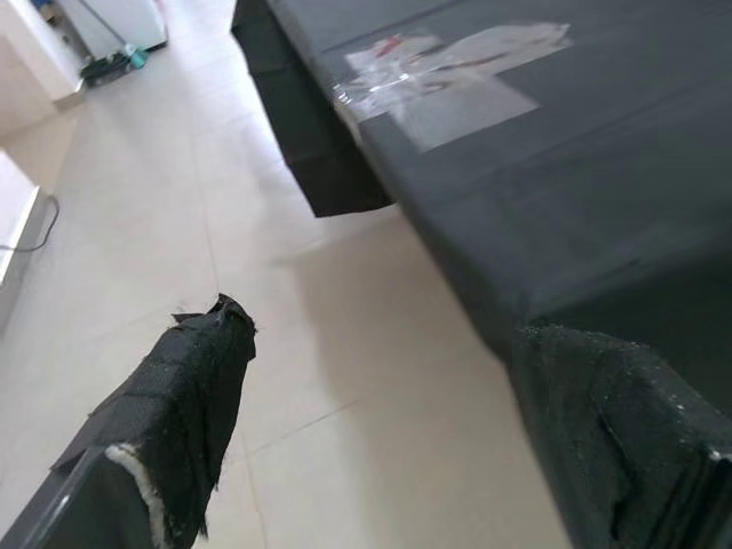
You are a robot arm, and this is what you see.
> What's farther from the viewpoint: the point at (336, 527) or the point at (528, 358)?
the point at (336, 527)
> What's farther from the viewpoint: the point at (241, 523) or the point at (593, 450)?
the point at (241, 523)
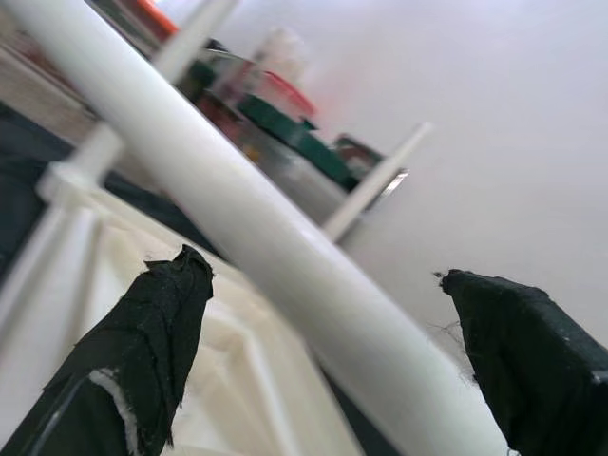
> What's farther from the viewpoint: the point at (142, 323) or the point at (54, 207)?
the point at (54, 207)
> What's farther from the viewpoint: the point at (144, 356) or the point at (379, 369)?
the point at (379, 369)
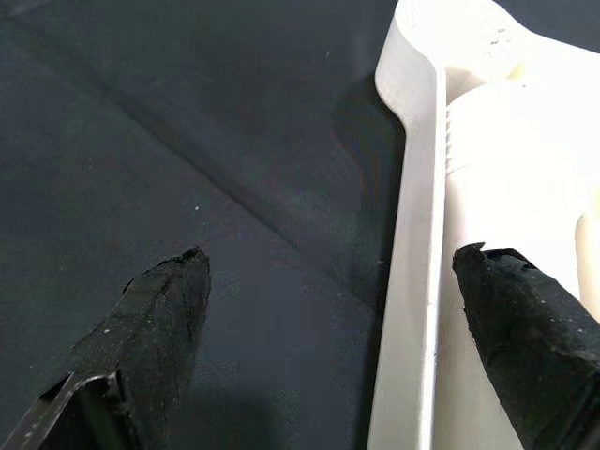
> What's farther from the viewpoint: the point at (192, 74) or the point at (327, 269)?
the point at (192, 74)
